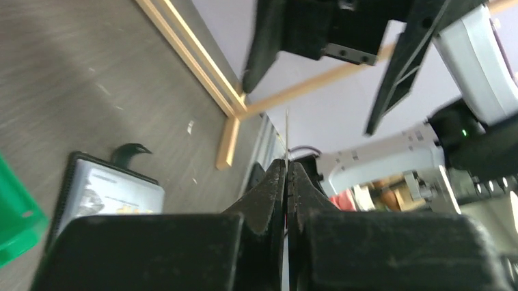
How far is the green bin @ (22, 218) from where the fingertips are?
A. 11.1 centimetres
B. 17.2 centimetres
B
